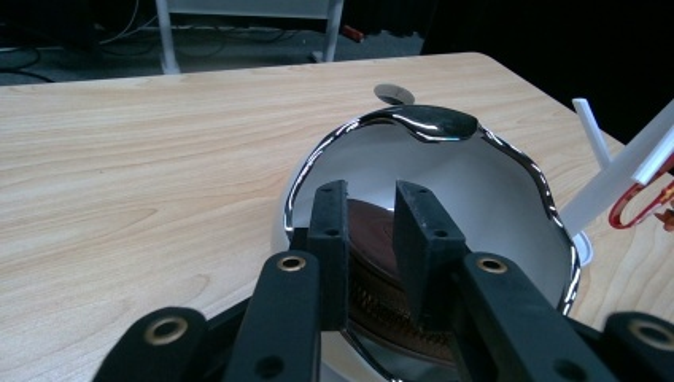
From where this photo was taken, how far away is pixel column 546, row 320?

Roughly 0.055m from the viewpoint.

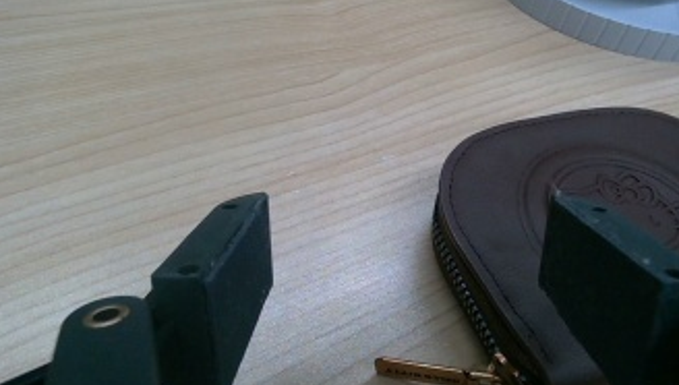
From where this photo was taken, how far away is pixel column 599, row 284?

Roughly 0.076m from the viewpoint.

